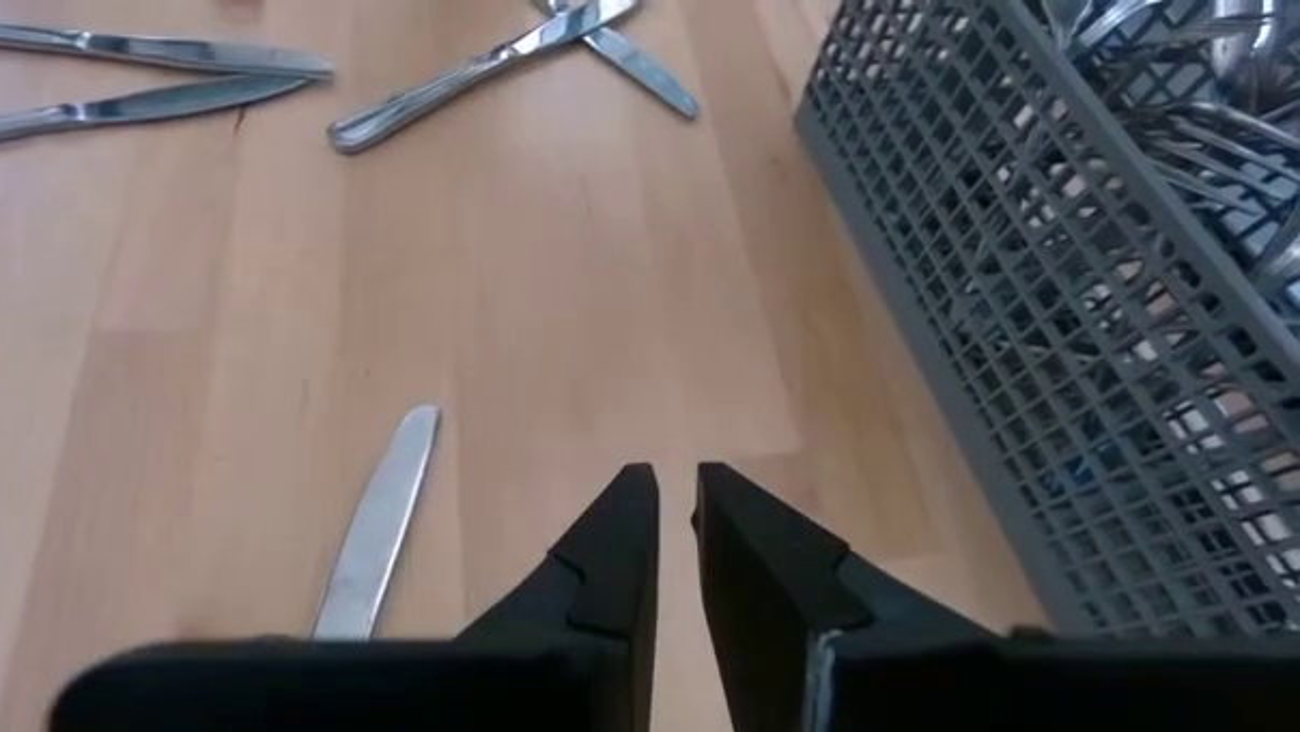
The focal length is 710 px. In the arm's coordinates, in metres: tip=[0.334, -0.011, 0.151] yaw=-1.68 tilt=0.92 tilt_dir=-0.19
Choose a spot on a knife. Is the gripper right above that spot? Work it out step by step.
Knife: pixel (369, 552)
Spot straight below the gripper: (595, 678)
Gap right in the picture ~ -0.082 m
Gap up in the picture ~ 0.039 m
Picture right, in the arm's axes = (cos(yaw), sin(yaw)) = (cos(-1.68), sin(-1.68)) = (-0.109, -0.994)
Picture up, in the arm's axes = (-sin(yaw), cos(yaw)) = (0.994, -0.109)
Move = gap right * picture right + gap up * picture up = -0.082 * (-0.109, -0.994) + 0.039 * (0.994, -0.109) = (0.048, 0.077) m
New position = tip + move = (0.334, -0.011) + (0.048, 0.077) = (0.382, 0.066) m
Length of the move = sqrt(0.048**2 + 0.077**2) = 0.091 m
Lined up (within 0.02 m)? 0.091 >= 0.02, so no
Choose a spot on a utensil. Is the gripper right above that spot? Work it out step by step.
Utensil: pixel (356, 132)
Spot straight below the gripper: (595, 678)
Gap right in the picture ~ -0.122 m
Gap up in the picture ~ 0.244 m
Picture right, in the arm's axes = (cos(yaw), sin(yaw)) = (cos(-1.68), sin(-1.68)) = (-0.109, -0.994)
Picture up, in the arm's axes = (-sin(yaw), cos(yaw)) = (0.994, -0.109)
Move = gap right * picture right + gap up * picture up = -0.122 * (-0.109, -0.994) + 0.244 * (0.994, -0.109) = (0.256, 0.095) m
New position = tip + move = (0.334, -0.011) + (0.256, 0.095) = (0.590, 0.084) m
Length of the move = sqrt(0.256**2 + 0.095**2) = 0.273 m
Lined up (within 0.02 m)? 0.273 >= 0.02, so no
